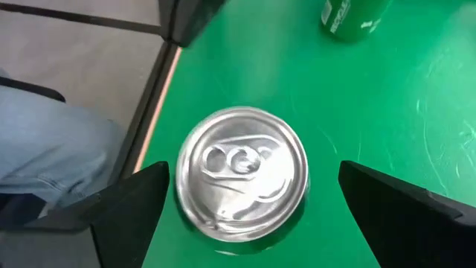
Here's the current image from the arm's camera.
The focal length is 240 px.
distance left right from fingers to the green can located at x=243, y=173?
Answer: 7mm left
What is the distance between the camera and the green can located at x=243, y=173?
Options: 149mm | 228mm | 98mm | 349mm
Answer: 98mm
